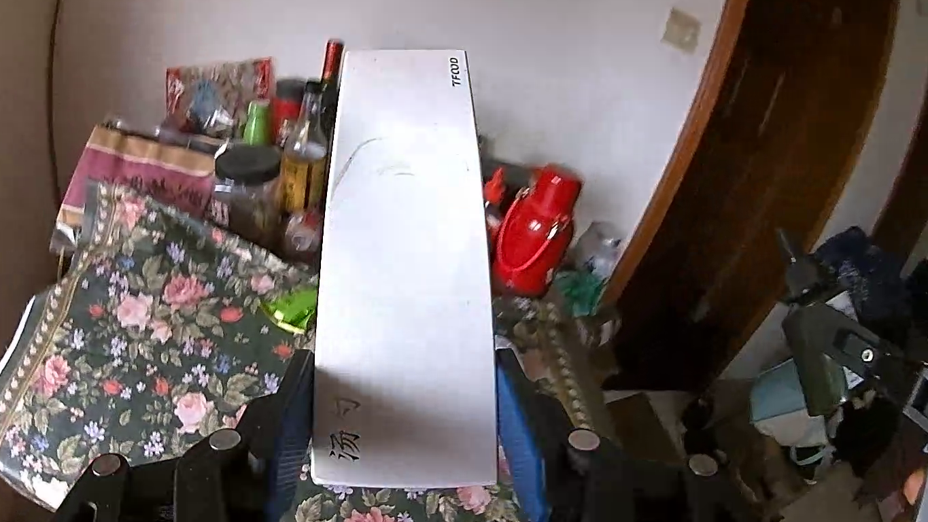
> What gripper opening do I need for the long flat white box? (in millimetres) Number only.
48
